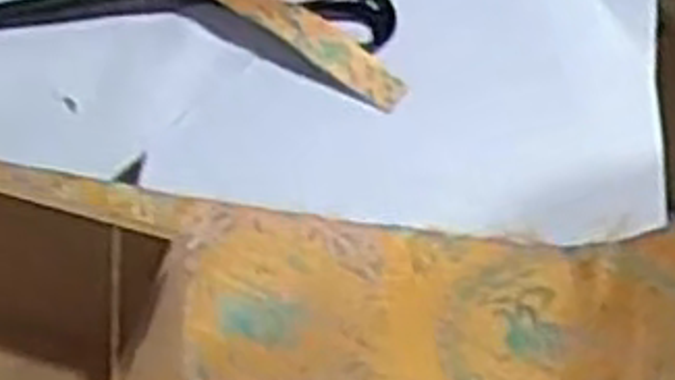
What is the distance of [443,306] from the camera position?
582mm

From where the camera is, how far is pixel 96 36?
2.169ft

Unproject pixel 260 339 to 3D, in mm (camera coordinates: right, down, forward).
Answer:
(-32, 62, 565)

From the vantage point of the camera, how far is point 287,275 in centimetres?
57.9

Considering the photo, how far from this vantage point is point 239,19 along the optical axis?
2.121 ft

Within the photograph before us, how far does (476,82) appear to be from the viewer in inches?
26.53

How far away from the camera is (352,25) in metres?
0.67

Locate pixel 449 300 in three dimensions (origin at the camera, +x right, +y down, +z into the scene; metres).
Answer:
(0.047, 0.047, 0.584)

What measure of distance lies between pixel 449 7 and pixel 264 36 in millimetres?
99

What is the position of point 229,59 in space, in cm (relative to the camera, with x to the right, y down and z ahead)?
(-5.2, -6.3, 65.8)

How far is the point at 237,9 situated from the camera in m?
0.65

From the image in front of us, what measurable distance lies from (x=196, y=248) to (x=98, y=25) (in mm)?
144

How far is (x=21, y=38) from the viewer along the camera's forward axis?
659 millimetres

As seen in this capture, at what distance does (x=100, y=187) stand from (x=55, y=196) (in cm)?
2.0

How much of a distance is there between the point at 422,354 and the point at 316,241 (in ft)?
0.22

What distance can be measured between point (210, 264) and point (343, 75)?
12.5cm

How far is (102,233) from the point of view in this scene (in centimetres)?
49.2
